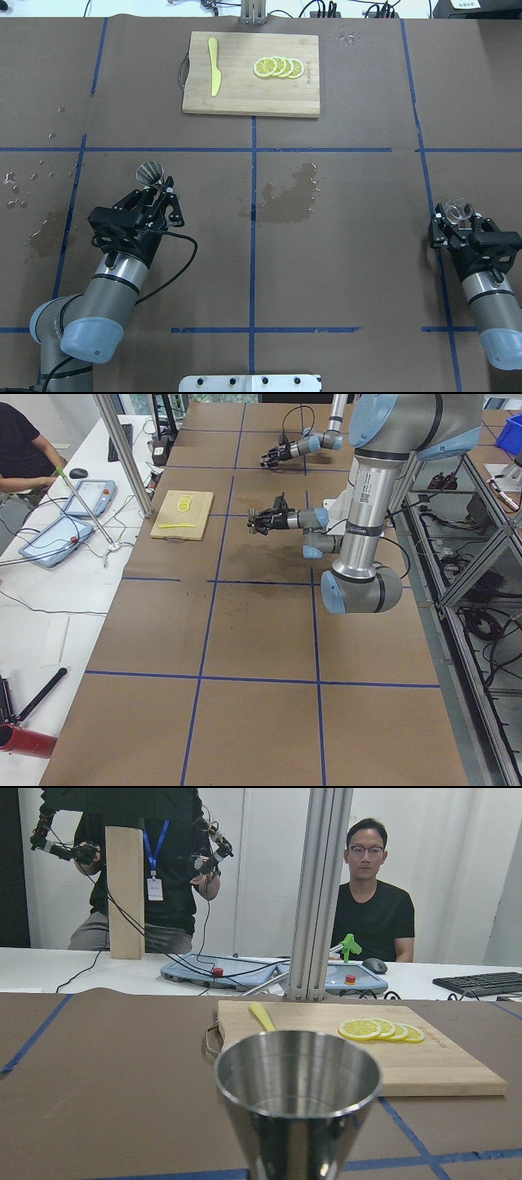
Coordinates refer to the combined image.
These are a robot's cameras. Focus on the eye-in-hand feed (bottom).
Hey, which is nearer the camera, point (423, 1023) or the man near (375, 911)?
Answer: point (423, 1023)
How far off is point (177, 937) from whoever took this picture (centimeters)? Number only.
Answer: 154
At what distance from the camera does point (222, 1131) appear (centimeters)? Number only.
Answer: 35
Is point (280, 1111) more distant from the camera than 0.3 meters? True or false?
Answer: false
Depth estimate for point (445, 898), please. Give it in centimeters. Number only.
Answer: 243
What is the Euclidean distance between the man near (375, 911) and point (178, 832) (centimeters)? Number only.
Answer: 93
